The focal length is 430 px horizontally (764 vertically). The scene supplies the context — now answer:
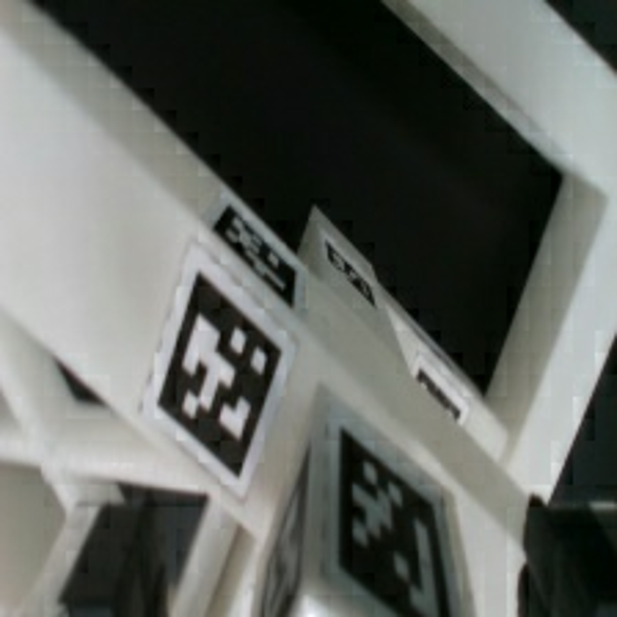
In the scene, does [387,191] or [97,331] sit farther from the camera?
[387,191]

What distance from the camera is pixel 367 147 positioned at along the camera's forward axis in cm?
18.2

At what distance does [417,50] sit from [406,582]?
0.14 meters

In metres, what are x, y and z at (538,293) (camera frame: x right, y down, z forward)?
(0.096, -0.002, 0.186)

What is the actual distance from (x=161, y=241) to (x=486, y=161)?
0.14 m

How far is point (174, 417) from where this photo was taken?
96 millimetres

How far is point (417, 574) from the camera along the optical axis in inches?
2.74

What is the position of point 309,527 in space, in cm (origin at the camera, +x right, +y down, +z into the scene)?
(0.0, 1.9, 6.5)

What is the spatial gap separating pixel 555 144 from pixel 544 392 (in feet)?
0.18

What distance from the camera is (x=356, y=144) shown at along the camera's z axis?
0.596ft

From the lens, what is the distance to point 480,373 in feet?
0.66

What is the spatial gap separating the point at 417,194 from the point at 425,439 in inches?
3.86

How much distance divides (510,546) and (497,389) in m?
0.10

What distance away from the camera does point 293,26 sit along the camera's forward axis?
17.4 cm

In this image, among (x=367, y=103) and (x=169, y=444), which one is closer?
(x=169, y=444)

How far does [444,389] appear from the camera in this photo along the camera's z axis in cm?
17.1

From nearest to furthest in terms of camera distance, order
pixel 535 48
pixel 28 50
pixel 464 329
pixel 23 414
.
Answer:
1. pixel 28 50
2. pixel 23 414
3. pixel 535 48
4. pixel 464 329

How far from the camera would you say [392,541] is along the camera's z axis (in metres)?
0.07

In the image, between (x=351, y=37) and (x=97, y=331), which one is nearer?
(x=97, y=331)

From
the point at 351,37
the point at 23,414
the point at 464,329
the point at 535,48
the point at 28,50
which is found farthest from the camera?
the point at 464,329

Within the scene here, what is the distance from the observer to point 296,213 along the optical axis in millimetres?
186

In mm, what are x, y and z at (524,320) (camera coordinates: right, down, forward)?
(92, 4, 190)

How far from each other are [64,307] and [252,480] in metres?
0.04
